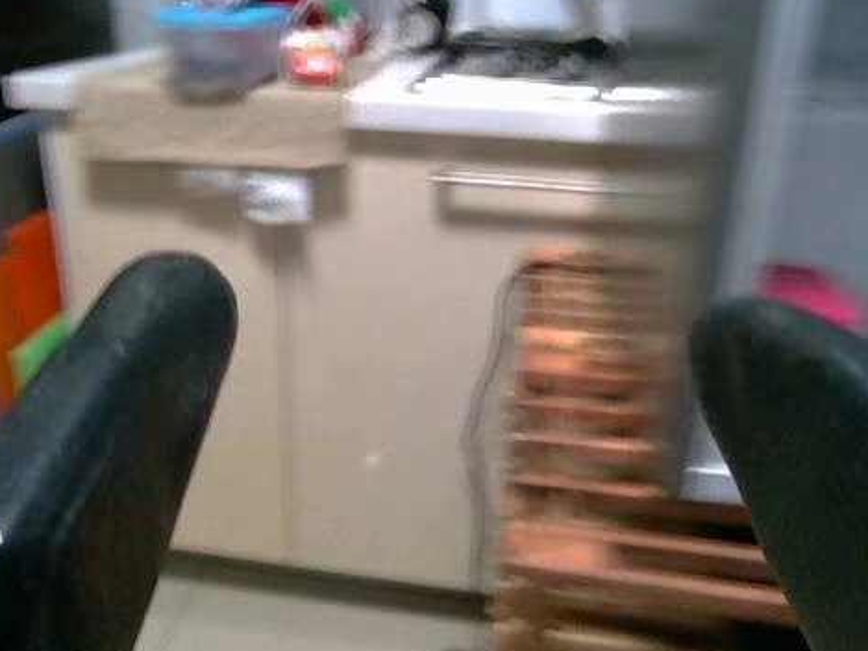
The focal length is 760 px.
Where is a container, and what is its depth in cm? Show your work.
Position in the image: (224, 50)
Opposite edges: (169, 49), (278, 49)
Size in pixels = 278 − 169 = 109 px
True size ≈ 12.0 cm
Distance = focal length × true size / size in pixels = 760 × 12.0 / 109 = 83.7 cm
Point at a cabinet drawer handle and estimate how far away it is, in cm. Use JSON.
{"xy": [446, 176], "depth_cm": 83.8}
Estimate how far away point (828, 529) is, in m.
0.074
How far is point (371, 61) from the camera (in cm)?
102.7
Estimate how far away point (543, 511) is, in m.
0.464
